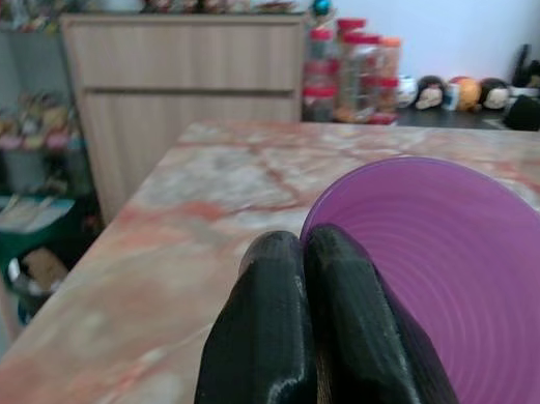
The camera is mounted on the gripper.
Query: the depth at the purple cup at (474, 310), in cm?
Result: 12.7
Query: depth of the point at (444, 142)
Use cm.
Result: 72.6
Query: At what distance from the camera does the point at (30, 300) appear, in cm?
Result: 96.9
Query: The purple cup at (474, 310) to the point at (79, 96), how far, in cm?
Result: 116.1
